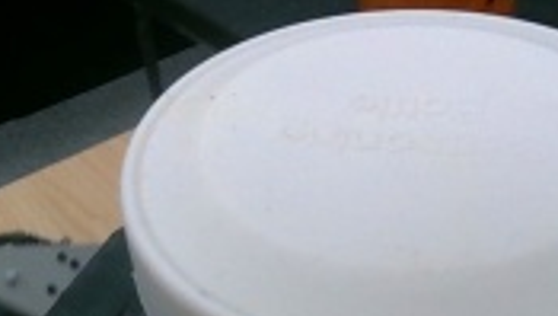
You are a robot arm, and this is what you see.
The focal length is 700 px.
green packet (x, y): green packet not visible
